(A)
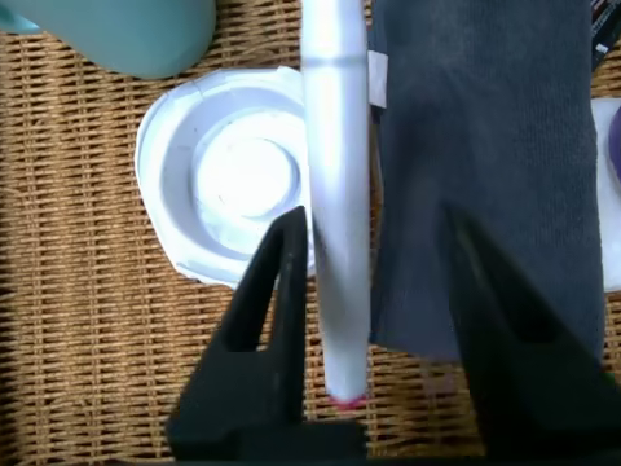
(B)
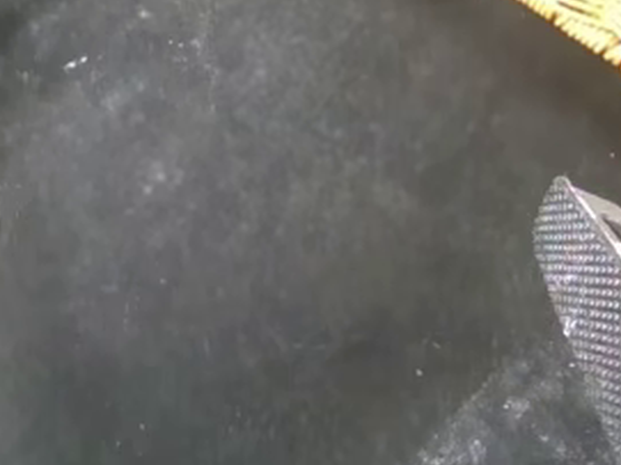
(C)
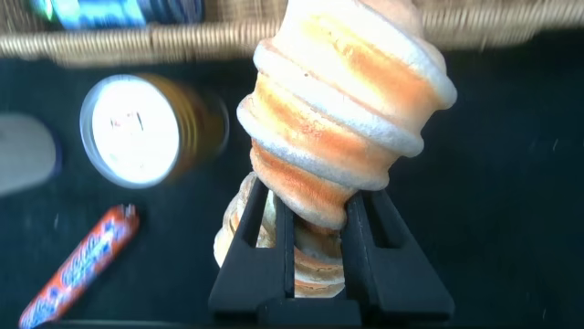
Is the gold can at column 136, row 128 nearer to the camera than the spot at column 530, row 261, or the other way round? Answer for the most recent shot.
the gold can at column 136, row 128
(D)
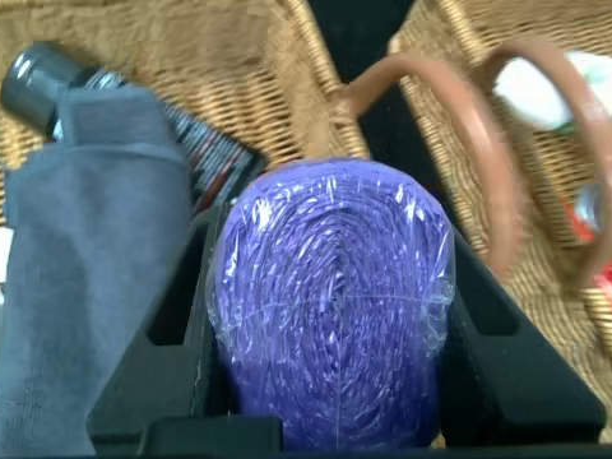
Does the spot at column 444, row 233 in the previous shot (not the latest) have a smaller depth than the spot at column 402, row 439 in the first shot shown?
nope
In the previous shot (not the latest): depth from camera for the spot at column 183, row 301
approx. 289 millimetres
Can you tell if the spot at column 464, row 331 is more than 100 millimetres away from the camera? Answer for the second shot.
yep
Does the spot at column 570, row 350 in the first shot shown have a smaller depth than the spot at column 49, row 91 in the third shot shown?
yep
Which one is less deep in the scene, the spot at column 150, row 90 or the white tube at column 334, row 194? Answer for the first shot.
the white tube at column 334, row 194
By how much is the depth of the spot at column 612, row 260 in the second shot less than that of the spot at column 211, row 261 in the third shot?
159 millimetres
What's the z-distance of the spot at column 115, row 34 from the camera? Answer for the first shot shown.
approx. 173 millimetres
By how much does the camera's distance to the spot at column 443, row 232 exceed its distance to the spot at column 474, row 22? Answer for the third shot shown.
approx. 80 millimetres
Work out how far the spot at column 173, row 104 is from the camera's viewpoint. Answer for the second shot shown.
approx. 301 millimetres
